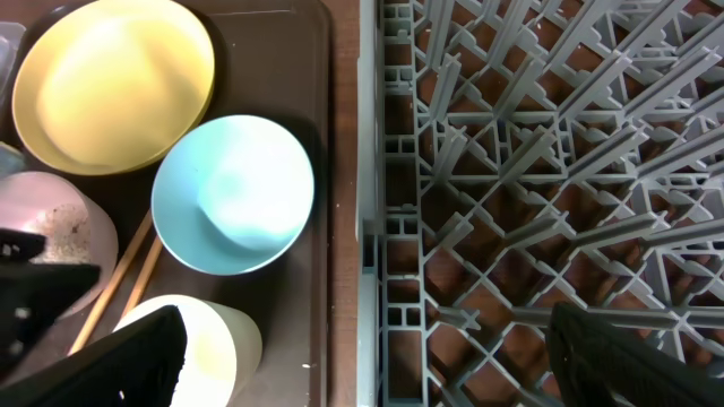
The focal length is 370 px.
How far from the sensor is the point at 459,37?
0.33 m

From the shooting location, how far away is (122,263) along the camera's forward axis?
29.2 cm

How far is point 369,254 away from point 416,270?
0.09 m

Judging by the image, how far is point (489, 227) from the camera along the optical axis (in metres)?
0.28

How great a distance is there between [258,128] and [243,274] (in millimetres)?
114

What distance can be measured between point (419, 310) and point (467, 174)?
113 millimetres

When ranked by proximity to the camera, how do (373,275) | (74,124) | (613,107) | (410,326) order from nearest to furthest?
(373,275) → (410,326) → (613,107) → (74,124)

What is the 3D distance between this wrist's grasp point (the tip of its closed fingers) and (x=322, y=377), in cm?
19.5

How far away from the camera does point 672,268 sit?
27.1cm

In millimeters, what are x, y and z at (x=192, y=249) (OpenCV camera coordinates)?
(-121, 34, 266)

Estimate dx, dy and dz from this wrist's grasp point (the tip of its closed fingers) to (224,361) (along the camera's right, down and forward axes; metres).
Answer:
(-0.072, 0.051, 0.102)

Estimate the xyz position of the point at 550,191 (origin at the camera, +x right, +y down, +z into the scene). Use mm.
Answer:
(151, -8, 287)

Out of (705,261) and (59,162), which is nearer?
(705,261)

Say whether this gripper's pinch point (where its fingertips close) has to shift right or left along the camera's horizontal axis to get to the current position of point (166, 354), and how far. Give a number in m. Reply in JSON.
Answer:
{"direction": "left", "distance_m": 0.045}

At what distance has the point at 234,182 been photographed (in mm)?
307

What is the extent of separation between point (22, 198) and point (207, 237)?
5.84 inches

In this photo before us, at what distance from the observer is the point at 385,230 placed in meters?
0.28

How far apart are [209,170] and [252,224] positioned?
2.21 inches

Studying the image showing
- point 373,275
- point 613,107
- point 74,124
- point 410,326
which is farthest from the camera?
point 74,124

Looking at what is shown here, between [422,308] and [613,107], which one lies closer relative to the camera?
[422,308]

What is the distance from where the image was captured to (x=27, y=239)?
0.768 ft

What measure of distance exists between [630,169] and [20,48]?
556 millimetres

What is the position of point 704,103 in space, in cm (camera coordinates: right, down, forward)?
(27.6, -7.9, 29.0)

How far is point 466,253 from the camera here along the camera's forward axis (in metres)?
0.28

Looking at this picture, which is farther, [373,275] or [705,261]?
[705,261]

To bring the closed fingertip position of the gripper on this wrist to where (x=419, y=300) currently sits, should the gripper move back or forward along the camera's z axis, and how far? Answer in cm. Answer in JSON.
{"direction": "forward", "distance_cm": 17.6}

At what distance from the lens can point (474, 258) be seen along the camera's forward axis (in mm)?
282
